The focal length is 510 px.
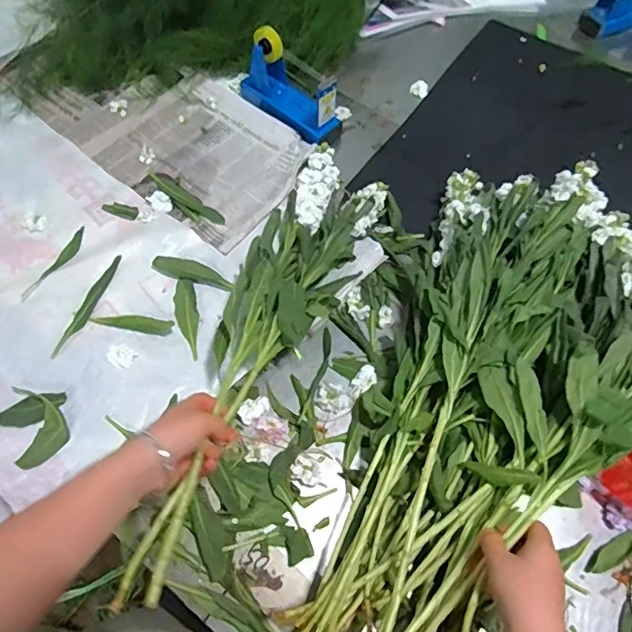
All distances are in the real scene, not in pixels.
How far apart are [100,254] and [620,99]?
38.19 inches

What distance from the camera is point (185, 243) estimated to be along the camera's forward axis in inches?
31.20

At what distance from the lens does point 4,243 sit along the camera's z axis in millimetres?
769

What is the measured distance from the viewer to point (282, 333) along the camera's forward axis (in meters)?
0.637

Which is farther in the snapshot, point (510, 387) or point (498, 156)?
point (498, 156)

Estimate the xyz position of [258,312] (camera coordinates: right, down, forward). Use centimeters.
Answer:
(-7.4, -0.4, 65.4)

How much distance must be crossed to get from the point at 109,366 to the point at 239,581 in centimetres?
31.0

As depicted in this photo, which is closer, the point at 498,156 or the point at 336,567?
the point at 336,567

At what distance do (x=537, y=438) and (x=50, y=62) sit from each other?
3.421 ft

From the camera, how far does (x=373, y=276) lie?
2.498 ft

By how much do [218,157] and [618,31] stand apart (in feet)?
2.975

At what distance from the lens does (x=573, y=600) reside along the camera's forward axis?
1.904ft

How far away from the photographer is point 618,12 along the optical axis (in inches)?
41.05

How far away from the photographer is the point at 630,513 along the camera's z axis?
0.614 meters

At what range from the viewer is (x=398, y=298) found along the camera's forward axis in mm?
765

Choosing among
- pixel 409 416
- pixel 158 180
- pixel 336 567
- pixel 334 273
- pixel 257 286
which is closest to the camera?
pixel 336 567

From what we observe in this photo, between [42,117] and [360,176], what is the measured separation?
568mm

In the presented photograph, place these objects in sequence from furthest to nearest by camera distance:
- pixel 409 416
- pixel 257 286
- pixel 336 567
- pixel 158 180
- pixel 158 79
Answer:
pixel 158 79, pixel 158 180, pixel 257 286, pixel 409 416, pixel 336 567

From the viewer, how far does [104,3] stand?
2.985 feet

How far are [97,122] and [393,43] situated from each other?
59.4 cm

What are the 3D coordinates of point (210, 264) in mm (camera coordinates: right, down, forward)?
(-160, -78, 778)

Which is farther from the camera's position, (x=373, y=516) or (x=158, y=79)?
(x=158, y=79)

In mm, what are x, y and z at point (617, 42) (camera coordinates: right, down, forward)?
(654, -595, 1108)
